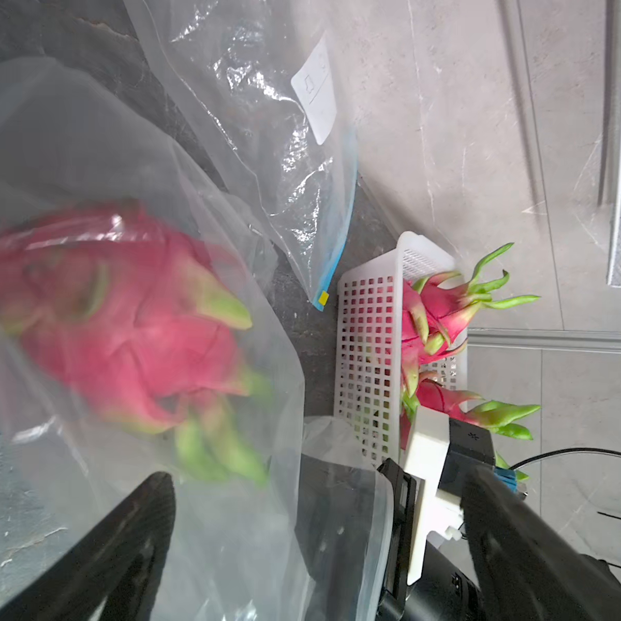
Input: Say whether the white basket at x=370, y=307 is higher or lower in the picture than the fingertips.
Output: Higher.
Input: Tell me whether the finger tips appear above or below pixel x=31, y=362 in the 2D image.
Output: Below.
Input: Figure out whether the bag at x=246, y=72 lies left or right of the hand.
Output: Left.
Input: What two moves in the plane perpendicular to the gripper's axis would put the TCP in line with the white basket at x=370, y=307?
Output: Right: 0.059m / down: 0.104m.
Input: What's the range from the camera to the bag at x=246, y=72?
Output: 0.245m.
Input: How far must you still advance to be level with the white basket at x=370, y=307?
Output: 0.293m.
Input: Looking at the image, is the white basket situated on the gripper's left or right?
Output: Right.
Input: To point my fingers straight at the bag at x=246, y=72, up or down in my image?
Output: Up.
